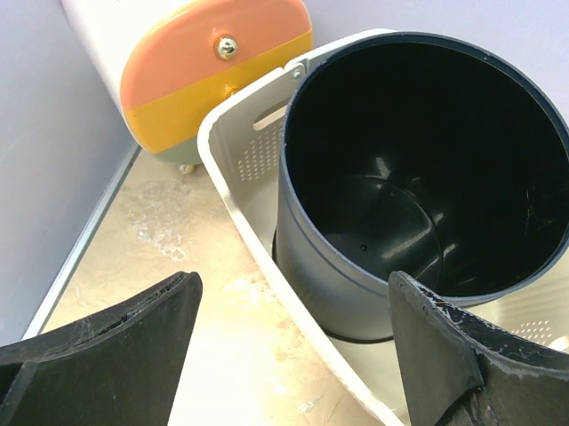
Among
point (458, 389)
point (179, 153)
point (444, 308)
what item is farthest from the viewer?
point (179, 153)

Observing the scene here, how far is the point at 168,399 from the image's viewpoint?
4.67 inches

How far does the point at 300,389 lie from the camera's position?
1.469 ft

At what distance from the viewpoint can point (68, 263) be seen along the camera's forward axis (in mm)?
511

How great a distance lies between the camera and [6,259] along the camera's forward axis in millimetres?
459

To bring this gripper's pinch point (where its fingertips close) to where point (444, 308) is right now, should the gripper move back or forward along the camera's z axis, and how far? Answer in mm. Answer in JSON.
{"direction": "back", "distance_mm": 48}

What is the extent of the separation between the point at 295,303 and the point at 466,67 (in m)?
0.250

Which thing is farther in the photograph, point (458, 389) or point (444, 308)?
point (444, 308)

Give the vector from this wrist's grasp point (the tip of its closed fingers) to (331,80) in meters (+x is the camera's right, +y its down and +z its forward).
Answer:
(0.036, -0.138, 0.173)

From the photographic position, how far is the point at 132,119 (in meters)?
0.390

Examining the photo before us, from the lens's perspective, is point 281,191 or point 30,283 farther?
point 30,283

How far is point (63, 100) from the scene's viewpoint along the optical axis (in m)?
0.477

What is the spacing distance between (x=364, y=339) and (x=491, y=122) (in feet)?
0.895

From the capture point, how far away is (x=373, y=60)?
328 mm

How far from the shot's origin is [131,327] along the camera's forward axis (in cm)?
9.3

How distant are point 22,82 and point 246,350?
382 mm

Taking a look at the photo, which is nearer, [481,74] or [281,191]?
[281,191]

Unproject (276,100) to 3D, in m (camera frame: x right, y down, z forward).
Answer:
(-0.008, -0.118, 0.403)

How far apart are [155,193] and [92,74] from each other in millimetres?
169

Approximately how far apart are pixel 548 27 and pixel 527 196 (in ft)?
0.890

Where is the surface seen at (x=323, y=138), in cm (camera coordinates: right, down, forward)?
(4.3, -8.0, 41.4)

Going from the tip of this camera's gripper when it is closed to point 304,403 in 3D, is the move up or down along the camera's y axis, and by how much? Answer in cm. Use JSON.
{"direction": "down", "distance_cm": 19.7}

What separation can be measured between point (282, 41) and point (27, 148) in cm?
30.8

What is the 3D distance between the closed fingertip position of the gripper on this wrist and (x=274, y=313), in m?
0.347

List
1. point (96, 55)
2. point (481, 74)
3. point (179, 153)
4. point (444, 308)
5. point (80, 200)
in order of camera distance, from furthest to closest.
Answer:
1. point (80, 200)
2. point (179, 153)
3. point (96, 55)
4. point (481, 74)
5. point (444, 308)

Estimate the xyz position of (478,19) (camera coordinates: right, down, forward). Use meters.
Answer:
(0.246, -0.244, 0.465)

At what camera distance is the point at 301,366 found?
18.01 inches
